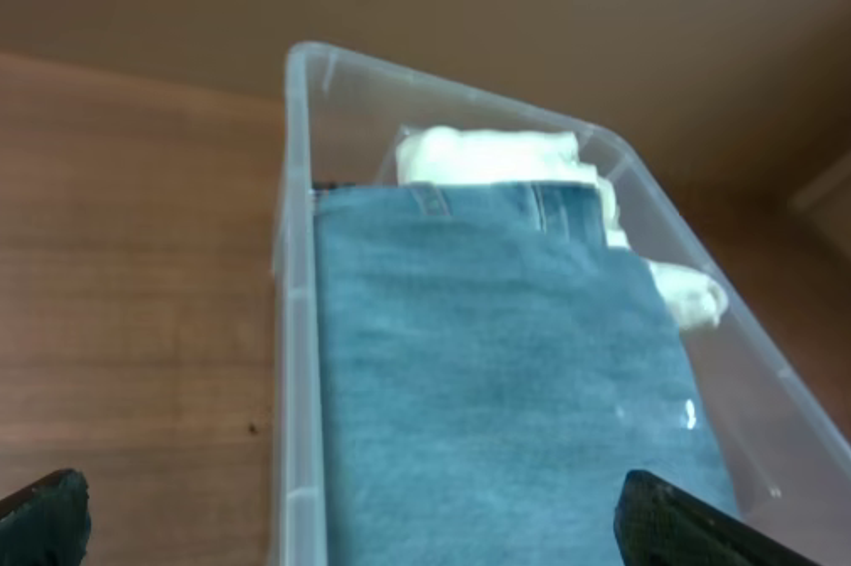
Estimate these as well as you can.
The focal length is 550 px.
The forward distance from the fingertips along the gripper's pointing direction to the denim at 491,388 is 11.2cm.
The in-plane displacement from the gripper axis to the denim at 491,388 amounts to 5.4cm to the right and 5.5cm down.
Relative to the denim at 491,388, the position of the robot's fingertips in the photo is lower.
